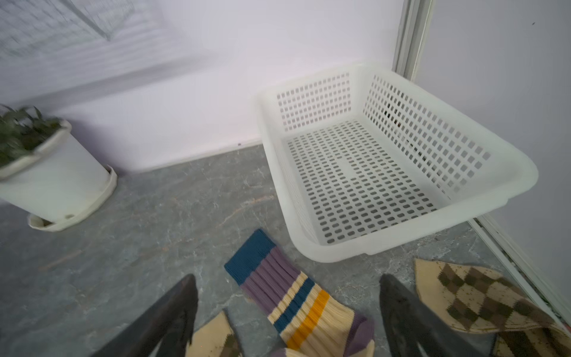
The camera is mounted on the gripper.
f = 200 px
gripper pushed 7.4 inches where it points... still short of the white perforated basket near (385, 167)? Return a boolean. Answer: true
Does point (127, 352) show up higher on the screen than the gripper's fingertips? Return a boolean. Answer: False.
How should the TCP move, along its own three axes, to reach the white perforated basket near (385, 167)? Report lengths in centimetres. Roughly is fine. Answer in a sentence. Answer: Shift 18 centimetres to the right, 7 centimetres down and 27 centimetres forward.
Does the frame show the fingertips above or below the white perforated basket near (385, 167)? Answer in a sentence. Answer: In the frame, the fingertips are below the white perforated basket near (385, 167).
